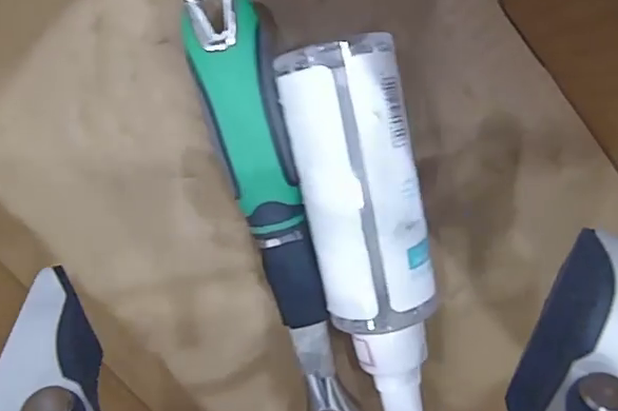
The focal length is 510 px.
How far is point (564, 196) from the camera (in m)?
0.199
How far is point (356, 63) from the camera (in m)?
0.156
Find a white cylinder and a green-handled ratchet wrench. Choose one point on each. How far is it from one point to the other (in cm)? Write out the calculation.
White cylinder: pixel (342, 102), depth: about 15.8 cm
Green-handled ratchet wrench: pixel (225, 33), depth: about 16.9 cm
Gap in the image plane: about 4.7 cm
Depth gap = 16.9 - 15.8 = 1.1 cm
Straight-line distance = sqrt(gap in the image plane^2 + depth gap^2) = sqrt(4.7^2 + 1.1^2) = 4.8 cm
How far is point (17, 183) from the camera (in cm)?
20.7
